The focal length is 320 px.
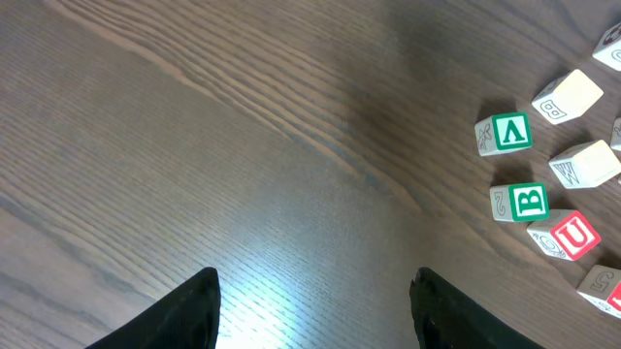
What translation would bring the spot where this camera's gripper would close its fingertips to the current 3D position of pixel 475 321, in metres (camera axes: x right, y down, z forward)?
(0.034, -0.004, -0.032)

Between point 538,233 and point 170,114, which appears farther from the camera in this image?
point 170,114

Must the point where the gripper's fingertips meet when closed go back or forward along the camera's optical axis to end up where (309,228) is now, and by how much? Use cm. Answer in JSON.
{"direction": "forward", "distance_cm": 19.3}

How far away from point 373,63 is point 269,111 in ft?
0.357

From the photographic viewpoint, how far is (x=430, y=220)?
285mm

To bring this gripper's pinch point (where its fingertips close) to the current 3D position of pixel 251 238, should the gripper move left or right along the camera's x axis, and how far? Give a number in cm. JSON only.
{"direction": "left", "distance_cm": 5.5}

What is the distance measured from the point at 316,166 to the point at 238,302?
5.63 inches

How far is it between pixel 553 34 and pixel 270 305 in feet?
1.204

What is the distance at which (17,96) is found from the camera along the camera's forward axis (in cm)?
30.9

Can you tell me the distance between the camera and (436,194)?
0.940 ft

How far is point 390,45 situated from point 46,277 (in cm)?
39.2

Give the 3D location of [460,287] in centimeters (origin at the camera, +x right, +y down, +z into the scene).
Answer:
(13.1, 10.0, 27.8)

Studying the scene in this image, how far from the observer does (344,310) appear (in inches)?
11.03

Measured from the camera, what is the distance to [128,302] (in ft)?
0.941

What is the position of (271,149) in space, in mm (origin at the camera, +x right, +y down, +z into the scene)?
(-39, -24, 296)

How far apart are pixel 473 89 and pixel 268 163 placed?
0.672 feet

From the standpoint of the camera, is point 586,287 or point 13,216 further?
point 13,216

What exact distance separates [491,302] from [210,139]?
11.64 inches

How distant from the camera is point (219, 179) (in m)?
0.295

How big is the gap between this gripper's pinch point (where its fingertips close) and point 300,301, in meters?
0.203

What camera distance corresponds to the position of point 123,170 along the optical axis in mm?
299

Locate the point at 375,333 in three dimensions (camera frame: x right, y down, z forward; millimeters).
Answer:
(56, 141, 277)

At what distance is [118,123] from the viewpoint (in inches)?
11.94

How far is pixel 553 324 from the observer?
0.273 m
